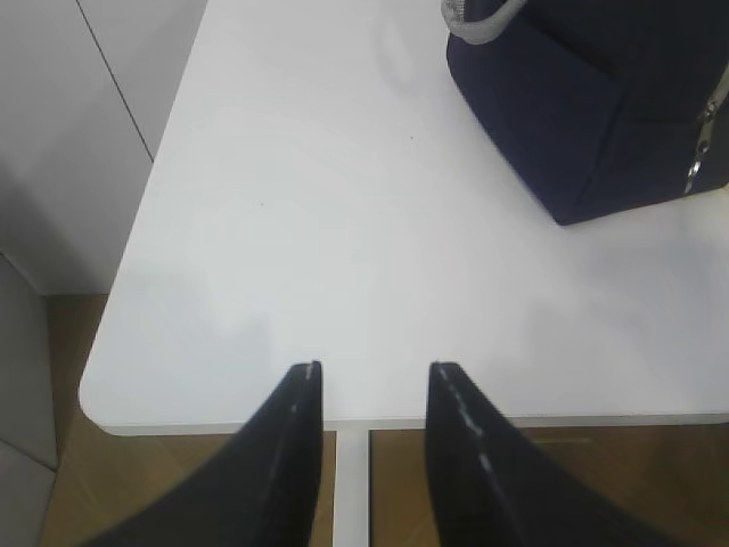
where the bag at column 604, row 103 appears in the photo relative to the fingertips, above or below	above
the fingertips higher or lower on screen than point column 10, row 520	higher
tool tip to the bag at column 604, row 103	28.7 cm
